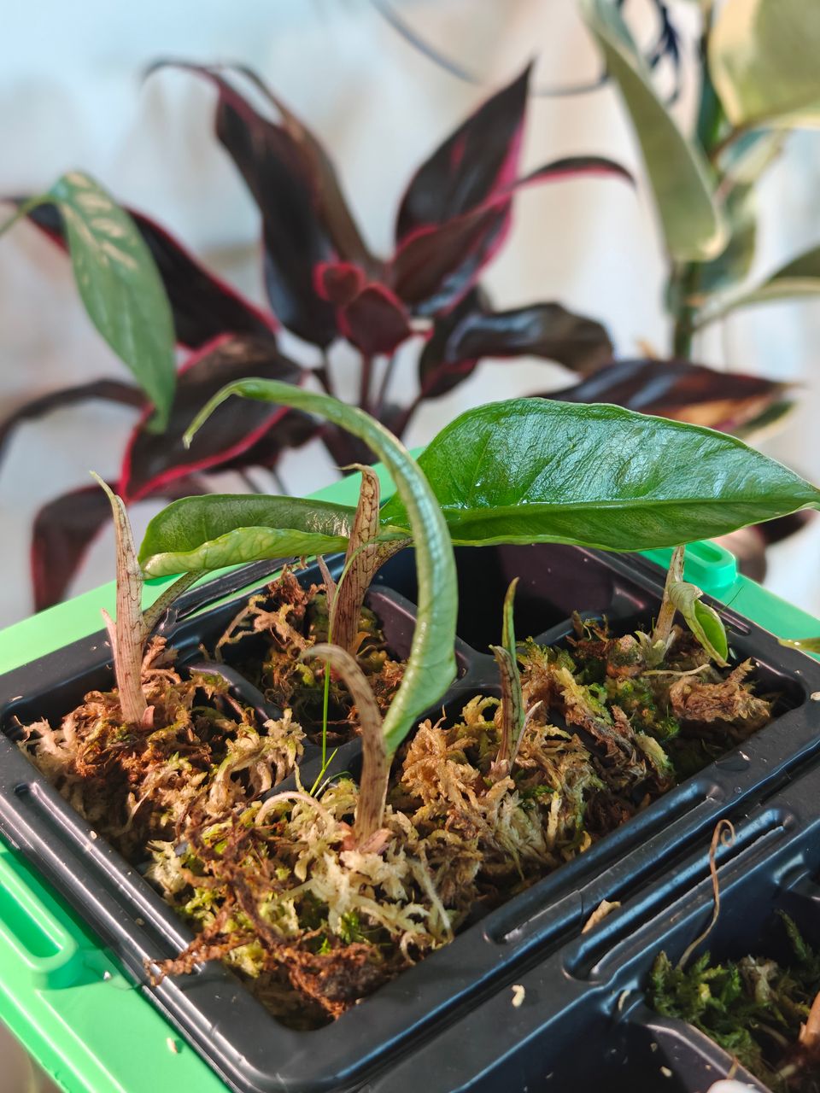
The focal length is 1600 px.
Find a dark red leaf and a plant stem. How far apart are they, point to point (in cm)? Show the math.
Dark red leaf: at (280, 210), depth ~ 55.1 cm
Plant stem: at (666, 600), depth ~ 34.6 cm
Difference across the image ~ 16.2 cm
Depth difference = 55.1 - 34.6 = 20.5 cm
Total distance = sqrt(difference across the image**2 + depth difference**2) = sqrt(16.2**2 + 20.5**2) = 26.1 cm
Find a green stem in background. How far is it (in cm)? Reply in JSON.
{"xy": [707, 143], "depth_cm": 62.0}
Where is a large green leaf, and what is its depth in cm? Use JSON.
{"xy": [424, 530], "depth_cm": 26.6}
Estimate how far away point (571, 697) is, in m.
0.33
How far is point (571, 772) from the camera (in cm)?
32.1
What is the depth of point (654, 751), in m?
0.33
